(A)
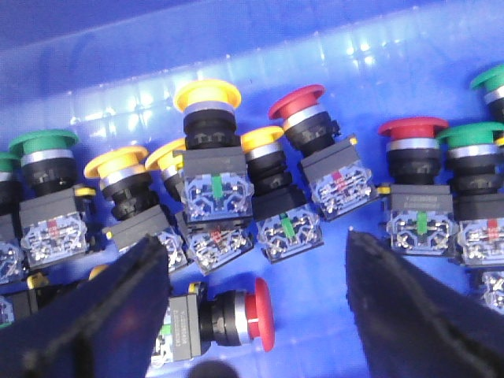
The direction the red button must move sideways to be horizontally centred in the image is left.
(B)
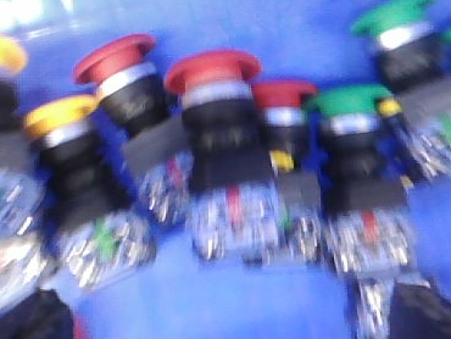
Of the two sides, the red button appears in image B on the left.
